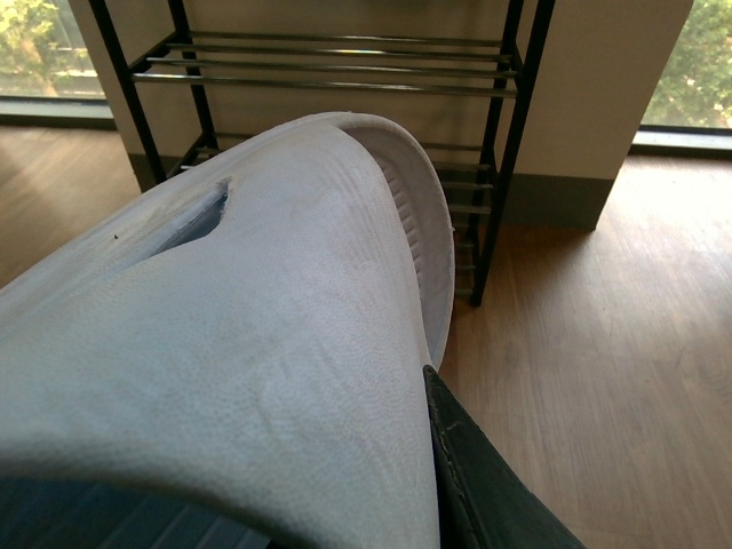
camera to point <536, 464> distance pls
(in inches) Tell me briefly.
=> The camera sees point <536, 464> at a depth of 21.7 in.
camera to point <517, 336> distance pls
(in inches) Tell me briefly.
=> The camera sees point <517, 336> at a depth of 27.1 in.
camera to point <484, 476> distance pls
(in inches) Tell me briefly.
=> The camera sees point <484, 476> at a depth of 2.5 in.
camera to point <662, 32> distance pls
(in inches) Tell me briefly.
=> The camera sees point <662, 32> at a depth of 25.4 in.
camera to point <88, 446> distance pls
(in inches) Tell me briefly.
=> The camera sees point <88, 446> at a depth of 2.8 in.
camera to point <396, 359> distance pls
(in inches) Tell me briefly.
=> The camera sees point <396, 359> at a depth of 2.7 in.
